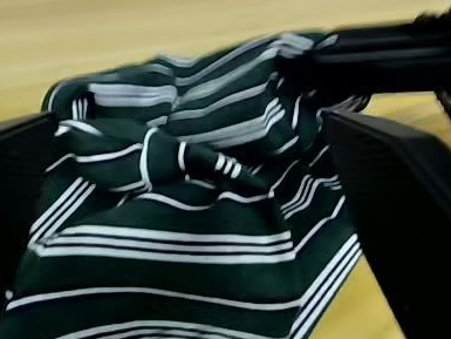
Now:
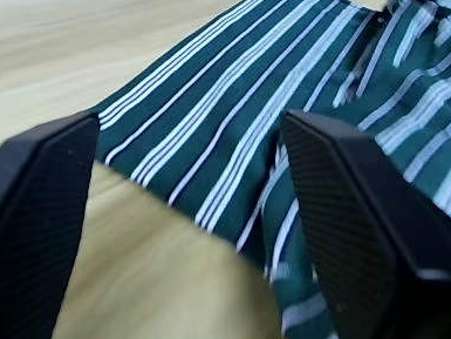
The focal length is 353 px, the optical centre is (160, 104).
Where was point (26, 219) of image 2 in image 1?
on the gripper
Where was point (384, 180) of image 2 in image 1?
on the gripper
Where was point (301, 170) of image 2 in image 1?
on the gripper
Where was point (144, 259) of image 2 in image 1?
out of view
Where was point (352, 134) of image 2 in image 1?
on the gripper
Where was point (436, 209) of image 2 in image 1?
on the gripper
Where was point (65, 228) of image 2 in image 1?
on the gripper
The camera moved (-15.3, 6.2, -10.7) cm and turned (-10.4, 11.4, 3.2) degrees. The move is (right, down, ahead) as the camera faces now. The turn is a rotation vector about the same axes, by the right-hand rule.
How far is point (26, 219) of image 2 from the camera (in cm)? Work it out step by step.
Same point in image 1: it moves with the camera, so can't triangulate
Estimated depth: about 6.1 cm
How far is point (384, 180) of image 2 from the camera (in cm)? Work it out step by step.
Same point in image 1: it moves with the camera, so can't triangulate
Estimated depth: about 6.2 cm
